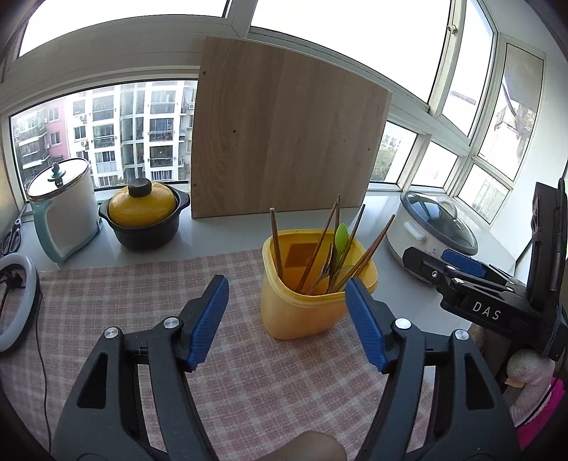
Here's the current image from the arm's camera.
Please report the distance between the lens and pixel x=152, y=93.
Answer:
That's 38.0 cm.
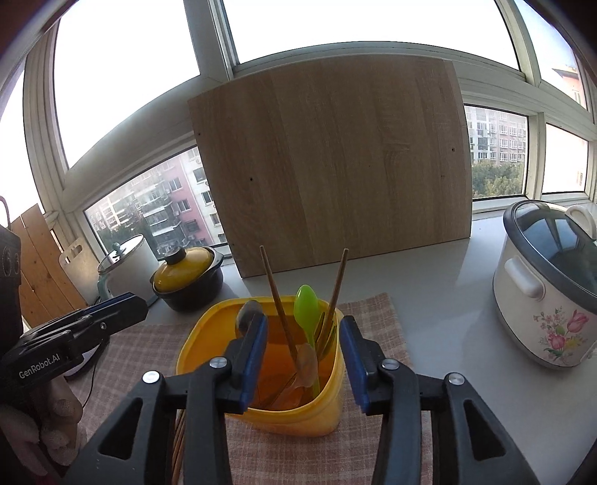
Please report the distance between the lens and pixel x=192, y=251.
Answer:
That's 46.1 cm.
